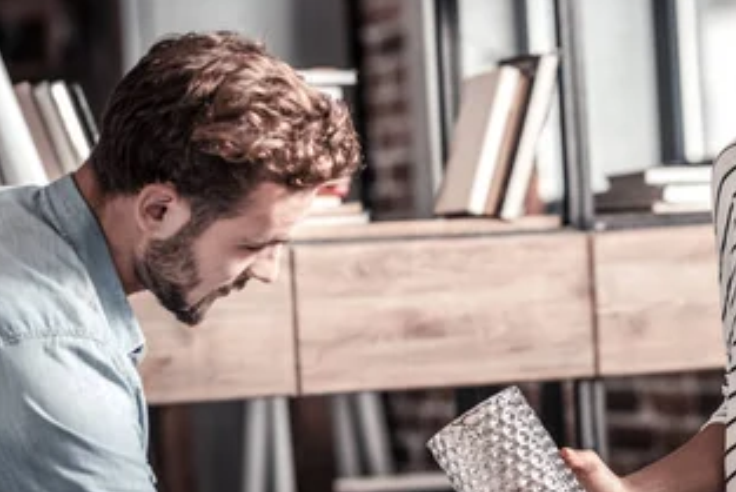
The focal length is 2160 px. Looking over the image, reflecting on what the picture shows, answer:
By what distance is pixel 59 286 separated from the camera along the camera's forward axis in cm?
155

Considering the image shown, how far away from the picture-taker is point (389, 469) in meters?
5.88

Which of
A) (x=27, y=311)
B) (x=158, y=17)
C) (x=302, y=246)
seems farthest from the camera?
(x=158, y=17)

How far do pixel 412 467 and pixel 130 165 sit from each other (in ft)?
14.2

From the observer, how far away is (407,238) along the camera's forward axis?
3.41m

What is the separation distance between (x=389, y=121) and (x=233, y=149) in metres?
4.24

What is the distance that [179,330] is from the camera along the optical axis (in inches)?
130

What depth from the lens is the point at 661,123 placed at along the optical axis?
5219mm

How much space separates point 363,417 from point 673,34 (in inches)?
54.0

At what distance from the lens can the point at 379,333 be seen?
3.38 m

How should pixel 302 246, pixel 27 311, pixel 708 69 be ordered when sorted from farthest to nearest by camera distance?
pixel 708 69
pixel 302 246
pixel 27 311

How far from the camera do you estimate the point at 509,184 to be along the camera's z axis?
3.49 m

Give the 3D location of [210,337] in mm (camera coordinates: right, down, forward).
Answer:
(-241, 140, 3313)

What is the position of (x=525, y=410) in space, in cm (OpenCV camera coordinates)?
(13, 14, 181)

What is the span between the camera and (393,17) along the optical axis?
5819mm

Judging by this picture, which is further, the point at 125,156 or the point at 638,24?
the point at 638,24

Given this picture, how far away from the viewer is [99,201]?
164cm

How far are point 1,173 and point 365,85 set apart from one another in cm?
278

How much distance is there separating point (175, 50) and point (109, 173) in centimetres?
10

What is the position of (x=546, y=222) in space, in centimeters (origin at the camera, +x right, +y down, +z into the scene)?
(29, -4, 350)

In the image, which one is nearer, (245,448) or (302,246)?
(302,246)

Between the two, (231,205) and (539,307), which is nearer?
(231,205)

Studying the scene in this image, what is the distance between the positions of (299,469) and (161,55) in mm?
2670
